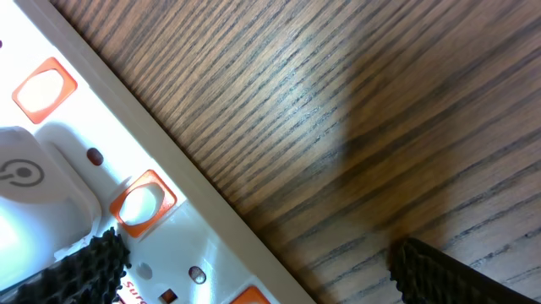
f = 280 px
In the photo, the orange switch at (49, 84) is found to the left of the gripper.
Judging by eye, the orange switch at (49, 84) is 10 centimetres from the camera.
